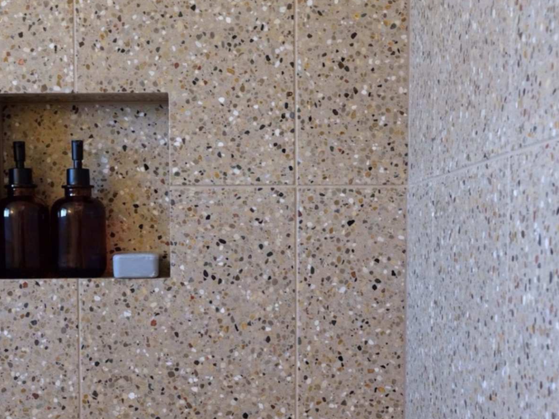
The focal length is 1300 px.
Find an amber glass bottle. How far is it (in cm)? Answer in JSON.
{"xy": [20, 226], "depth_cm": 184.1}
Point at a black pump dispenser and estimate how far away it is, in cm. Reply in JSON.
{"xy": [79, 224], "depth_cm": 184.1}
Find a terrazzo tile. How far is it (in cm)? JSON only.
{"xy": [461, 400], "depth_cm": 154.6}
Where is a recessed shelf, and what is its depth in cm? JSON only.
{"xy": [107, 158], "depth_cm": 189.5}
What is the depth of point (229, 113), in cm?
180.7
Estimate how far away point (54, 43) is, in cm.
179.4
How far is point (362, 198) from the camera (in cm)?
181.6
